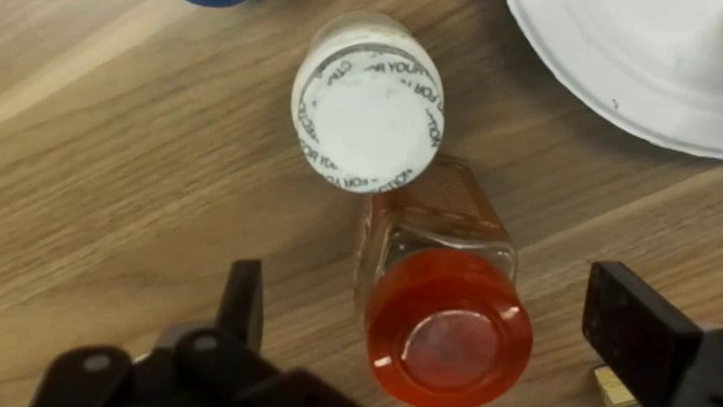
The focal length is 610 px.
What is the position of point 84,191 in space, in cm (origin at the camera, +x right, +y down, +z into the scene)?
(-12.1, -0.5, 25.7)

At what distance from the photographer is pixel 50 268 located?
270 mm

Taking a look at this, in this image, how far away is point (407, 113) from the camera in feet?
0.532

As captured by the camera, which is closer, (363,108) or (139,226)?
(363,108)

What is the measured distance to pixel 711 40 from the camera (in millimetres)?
239

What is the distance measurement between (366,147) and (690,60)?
5.86 inches

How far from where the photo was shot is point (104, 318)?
0.282m

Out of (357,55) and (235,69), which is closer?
(357,55)

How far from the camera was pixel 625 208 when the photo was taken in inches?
10.51

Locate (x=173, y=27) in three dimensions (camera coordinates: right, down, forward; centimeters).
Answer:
(-7.4, -6.9, 23.2)

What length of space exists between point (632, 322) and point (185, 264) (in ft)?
0.625

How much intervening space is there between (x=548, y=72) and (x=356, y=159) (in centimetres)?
11.4

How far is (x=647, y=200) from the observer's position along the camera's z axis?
0.872 ft

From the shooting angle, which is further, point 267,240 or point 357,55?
point 267,240

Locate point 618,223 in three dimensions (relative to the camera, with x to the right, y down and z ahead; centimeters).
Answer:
(10.9, 0.8, 27.0)

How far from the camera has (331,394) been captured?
9.3 centimetres

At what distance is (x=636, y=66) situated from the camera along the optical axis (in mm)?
237

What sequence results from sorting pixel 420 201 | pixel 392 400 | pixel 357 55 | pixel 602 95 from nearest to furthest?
pixel 357 55, pixel 420 201, pixel 602 95, pixel 392 400

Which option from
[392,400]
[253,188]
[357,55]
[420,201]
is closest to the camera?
[357,55]

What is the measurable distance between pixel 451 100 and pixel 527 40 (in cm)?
3.6

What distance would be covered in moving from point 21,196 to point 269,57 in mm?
128

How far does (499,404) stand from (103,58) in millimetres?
242

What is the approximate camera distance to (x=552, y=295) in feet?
0.930
